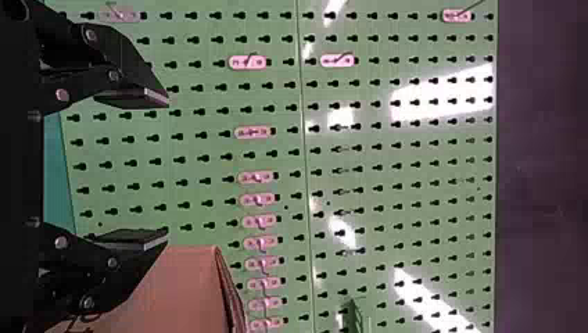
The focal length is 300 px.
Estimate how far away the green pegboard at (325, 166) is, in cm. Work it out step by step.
Physical size ≈ 96.2 cm
Opposite edges: (68, 166), (494, 166)
Size in the image = 494 - 68 = 426 px
Depth = focal length × physical size / size in the image = 300 × 96.2 / 426 = 67.7 cm
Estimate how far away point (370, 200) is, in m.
0.70
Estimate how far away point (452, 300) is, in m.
0.76
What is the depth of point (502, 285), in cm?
80.9
